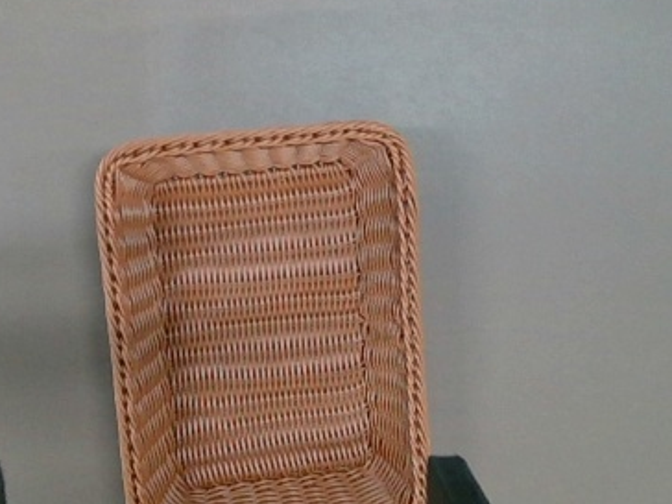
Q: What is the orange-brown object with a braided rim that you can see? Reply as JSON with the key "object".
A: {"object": "basket"}
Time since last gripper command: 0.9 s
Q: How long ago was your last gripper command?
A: 0.9 s
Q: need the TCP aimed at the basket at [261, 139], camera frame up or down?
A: up
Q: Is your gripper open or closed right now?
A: Open
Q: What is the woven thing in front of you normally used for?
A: It is normally used for holding or carrying things such as bread or fruit.
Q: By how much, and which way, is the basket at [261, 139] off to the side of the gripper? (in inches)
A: right by 0.5 inches
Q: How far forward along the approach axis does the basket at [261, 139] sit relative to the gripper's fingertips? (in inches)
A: 15.5 inches
